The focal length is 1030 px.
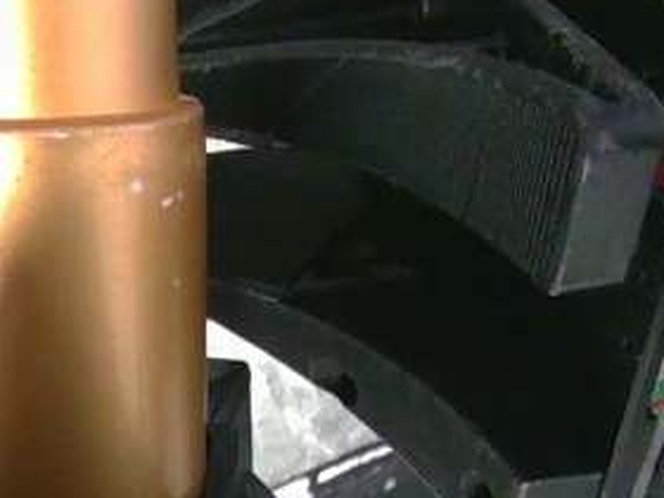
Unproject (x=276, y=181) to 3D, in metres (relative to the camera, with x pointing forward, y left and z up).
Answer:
(0.198, 0.011, 0.013)

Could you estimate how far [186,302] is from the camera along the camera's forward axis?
4.31 inches

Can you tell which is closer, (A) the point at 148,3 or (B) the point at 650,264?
(A) the point at 148,3

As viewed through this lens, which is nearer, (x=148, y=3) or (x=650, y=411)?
(x=148, y=3)

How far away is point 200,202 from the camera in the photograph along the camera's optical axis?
0.109m

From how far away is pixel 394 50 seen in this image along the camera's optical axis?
0.144 meters

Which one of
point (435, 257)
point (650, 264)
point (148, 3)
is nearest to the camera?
point (148, 3)

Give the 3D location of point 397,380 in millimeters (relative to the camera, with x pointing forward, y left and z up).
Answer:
(165, -10, -21)

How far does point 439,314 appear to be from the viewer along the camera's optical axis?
0.173m

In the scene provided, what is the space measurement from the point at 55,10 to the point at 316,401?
0.331 metres

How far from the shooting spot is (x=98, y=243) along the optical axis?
99 millimetres

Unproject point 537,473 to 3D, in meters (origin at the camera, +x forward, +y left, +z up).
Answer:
(0.149, -0.028, -0.032)

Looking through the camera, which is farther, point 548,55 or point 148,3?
point 548,55

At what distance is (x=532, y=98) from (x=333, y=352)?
0.203ft

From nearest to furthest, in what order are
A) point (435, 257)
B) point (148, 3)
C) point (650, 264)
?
point (148, 3)
point (650, 264)
point (435, 257)

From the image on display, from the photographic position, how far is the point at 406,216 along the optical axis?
191mm

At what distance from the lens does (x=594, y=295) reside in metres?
0.150

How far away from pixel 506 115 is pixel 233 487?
56 millimetres

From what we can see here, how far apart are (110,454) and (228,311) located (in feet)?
0.261

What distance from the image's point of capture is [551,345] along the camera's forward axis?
16.2 cm

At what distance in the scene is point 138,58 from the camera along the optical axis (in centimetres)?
10.0

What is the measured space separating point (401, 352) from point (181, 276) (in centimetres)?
6.6
